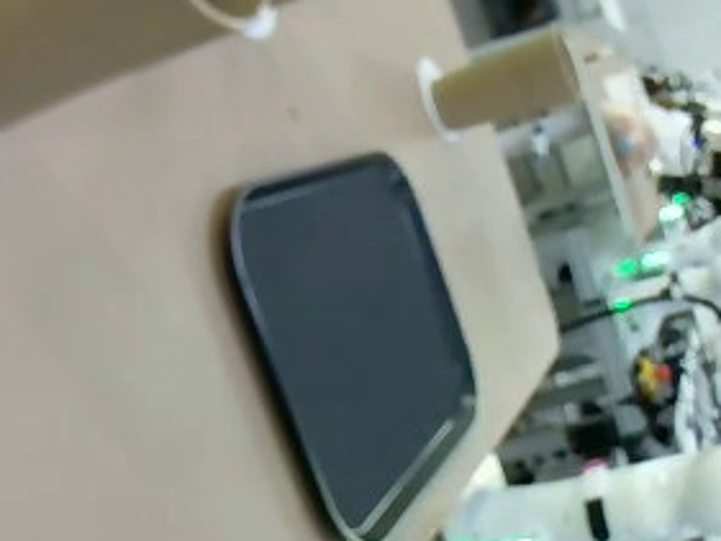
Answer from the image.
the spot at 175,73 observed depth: 0.59 m.
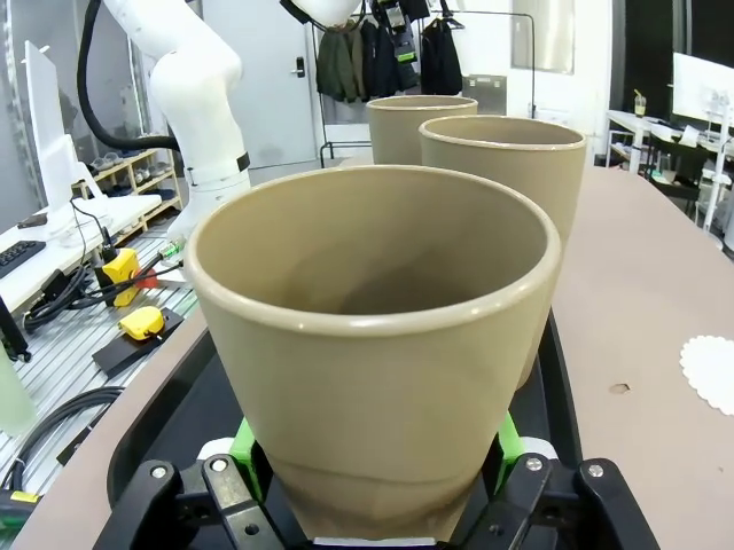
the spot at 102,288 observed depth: 0.62 m.
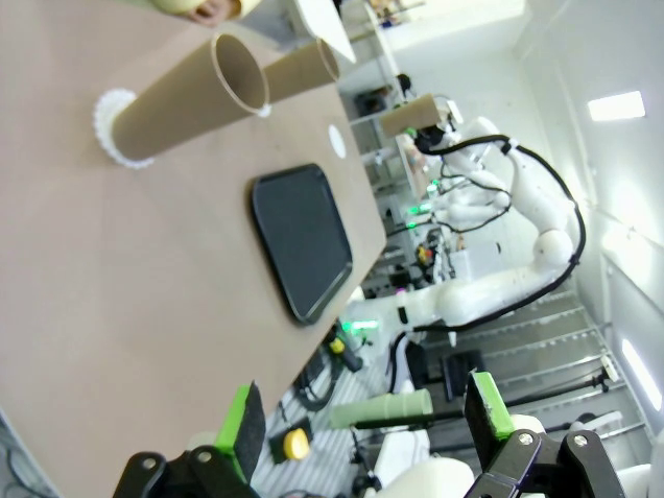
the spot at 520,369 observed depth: 4.08 m.
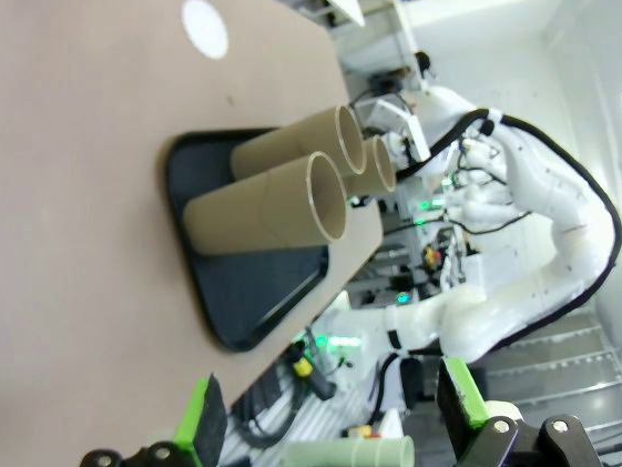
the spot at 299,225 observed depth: 0.35 m.
